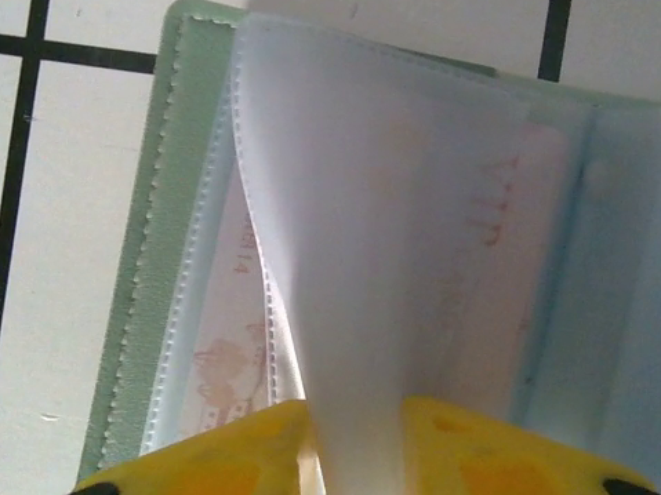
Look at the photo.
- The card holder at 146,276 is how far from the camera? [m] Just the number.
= 0.107
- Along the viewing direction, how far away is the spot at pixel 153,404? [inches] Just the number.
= 4.2
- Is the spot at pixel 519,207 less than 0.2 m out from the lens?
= yes
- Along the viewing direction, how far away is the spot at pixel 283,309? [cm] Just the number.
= 9.5
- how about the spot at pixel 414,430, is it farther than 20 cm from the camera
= no
